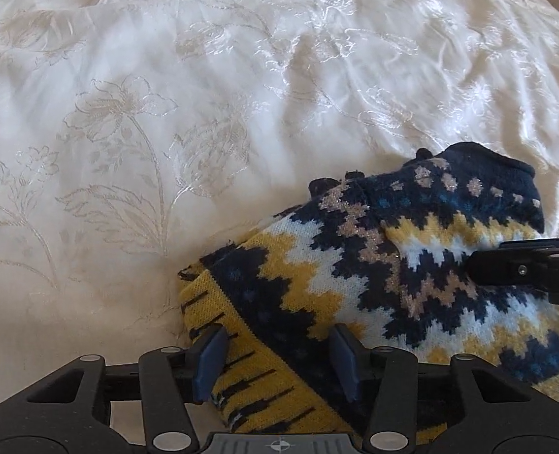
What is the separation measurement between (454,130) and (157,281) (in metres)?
0.252

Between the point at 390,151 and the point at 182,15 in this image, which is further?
the point at 182,15

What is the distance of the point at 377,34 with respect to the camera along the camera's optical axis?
0.330 meters

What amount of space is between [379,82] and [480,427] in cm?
28.3

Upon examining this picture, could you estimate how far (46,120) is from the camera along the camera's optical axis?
0.207 metres

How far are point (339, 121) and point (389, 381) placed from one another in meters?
0.205

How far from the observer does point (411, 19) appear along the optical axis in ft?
1.180

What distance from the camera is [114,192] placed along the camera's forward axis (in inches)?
7.49

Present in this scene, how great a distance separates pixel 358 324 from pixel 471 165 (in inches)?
5.16

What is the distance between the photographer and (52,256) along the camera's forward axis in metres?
0.165

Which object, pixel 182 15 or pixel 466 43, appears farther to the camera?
pixel 466 43

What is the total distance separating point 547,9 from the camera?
67.0cm

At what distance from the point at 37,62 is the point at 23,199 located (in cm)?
13.5

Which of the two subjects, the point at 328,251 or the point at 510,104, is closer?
the point at 328,251

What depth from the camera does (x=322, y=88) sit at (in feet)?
0.870

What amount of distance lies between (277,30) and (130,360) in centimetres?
28.7

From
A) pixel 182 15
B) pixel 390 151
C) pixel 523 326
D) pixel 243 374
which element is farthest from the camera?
pixel 182 15

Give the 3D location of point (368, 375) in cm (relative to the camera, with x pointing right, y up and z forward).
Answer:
(2.5, -4.2, 9.5)

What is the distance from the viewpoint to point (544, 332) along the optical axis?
0.157 m

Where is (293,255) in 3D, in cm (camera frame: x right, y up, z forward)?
(0.6, -1.2, 15.7)

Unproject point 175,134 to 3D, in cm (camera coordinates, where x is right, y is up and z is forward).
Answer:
(-6.4, 5.8, 21.7)

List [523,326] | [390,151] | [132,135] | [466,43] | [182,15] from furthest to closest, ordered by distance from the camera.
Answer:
[466,43]
[182,15]
[390,151]
[132,135]
[523,326]

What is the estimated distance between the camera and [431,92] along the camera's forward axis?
0.294m
